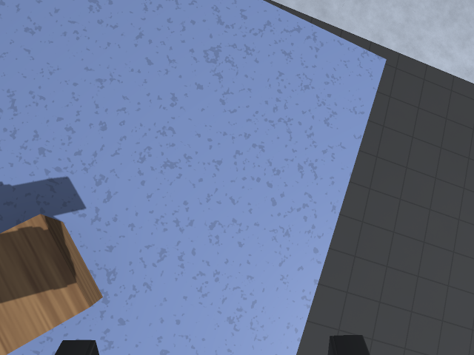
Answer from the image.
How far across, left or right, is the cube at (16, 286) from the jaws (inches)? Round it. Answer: 3 inches to the left
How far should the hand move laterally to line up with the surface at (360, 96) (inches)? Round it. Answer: 3 inches to the right
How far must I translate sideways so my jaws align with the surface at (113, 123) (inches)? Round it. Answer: 3 inches to the left
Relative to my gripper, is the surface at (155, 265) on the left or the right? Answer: left
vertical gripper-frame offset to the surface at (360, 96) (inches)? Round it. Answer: 1 inch up
